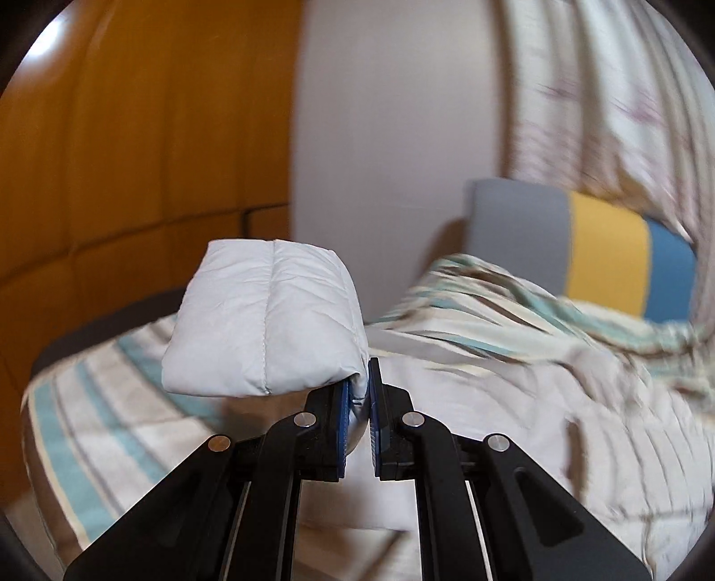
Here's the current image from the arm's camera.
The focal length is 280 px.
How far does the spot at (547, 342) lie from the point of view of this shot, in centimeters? It's about 43.7 centimeters away.
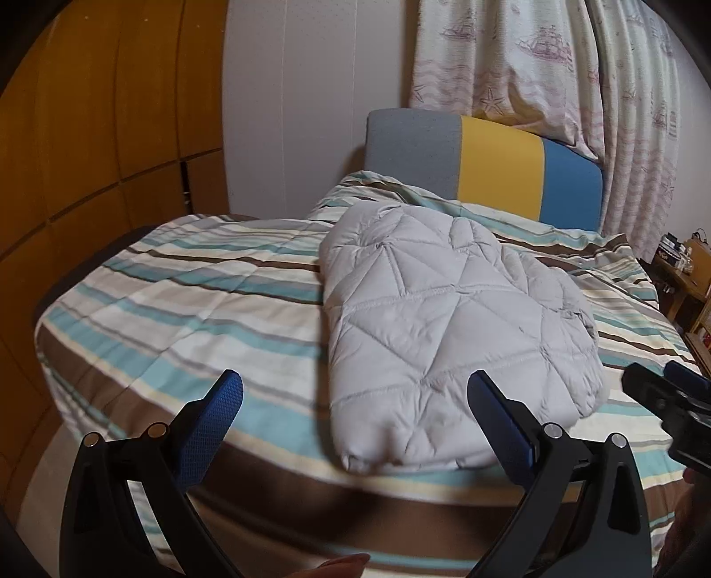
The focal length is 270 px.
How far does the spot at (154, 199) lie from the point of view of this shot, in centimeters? It's about 97.5 centimeters away.
